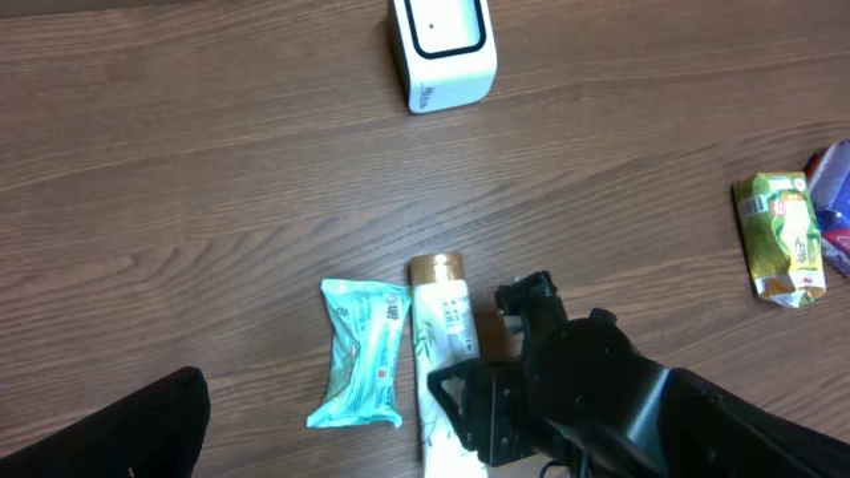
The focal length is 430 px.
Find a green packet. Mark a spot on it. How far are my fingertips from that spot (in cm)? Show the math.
Where the fingertips would meet: pixel (422, 393), depth: about 9.5 cm
Green packet: pixel (780, 230), depth: about 44.7 cm
Forward = object depth - fingertip depth = 44.7 - 9.5 = 35.2 cm
Right of the fingertips: about 37.1 cm
Down from the fingertips: about -4.4 cm
Total distance = sqrt(forward^2 + right^2 + down^2) = sqrt(35.2^2 + 37.1^2 + (-4.4)^2) = 51.3 cm
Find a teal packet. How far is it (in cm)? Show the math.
Pixel: (367, 304)
Opposite edges: (354, 424), (364, 281)
Apparent span = sqrt((364 - 354)^2 + (424 - 281)^2) = 143 px
Physical span: about 12.2 cm
Distance from the camera = focal length * physical span / apparent span = 430 * 12.2 / 143 = 36.7 cm
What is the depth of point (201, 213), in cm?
40.4
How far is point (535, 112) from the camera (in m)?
0.477
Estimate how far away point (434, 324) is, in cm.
37.2
